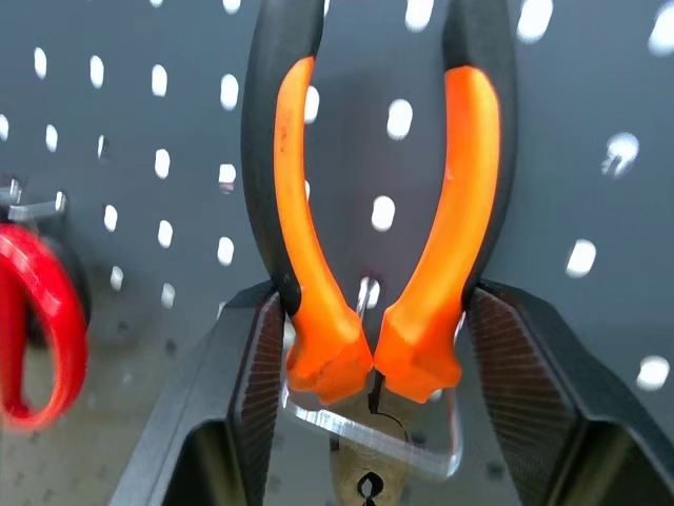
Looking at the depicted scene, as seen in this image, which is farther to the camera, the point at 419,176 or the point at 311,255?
the point at 419,176

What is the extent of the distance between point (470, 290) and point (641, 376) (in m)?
0.062

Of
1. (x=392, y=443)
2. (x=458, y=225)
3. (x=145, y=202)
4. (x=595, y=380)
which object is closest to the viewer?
(x=595, y=380)

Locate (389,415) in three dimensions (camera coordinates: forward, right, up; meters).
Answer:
(0.110, 0.015, -0.043)

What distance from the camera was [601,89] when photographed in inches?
3.73

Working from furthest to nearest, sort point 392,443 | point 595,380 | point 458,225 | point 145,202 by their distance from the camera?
point 145,202 > point 392,443 > point 458,225 > point 595,380

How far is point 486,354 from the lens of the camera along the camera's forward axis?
0.272 feet

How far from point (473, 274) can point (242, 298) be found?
4.7 cm

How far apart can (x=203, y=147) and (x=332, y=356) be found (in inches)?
2.99

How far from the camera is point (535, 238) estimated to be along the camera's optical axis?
108mm

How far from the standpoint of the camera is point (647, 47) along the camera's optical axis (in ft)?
0.296

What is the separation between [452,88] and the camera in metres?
0.079

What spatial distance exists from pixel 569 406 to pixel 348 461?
0.243 ft

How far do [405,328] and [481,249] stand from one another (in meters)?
0.022

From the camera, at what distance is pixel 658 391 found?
4.21 inches

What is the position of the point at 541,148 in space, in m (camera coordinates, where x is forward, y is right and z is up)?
(0.102, 0.051, 0.026)

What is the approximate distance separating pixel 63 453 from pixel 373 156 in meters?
0.202

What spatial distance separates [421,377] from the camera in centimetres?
9.2

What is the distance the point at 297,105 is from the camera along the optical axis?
0.075m

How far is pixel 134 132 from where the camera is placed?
0.435 ft

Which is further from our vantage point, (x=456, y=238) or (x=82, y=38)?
(x=82, y=38)

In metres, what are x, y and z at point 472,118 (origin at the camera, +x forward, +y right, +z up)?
(0.077, 0.026, 0.025)

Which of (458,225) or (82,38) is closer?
(458,225)
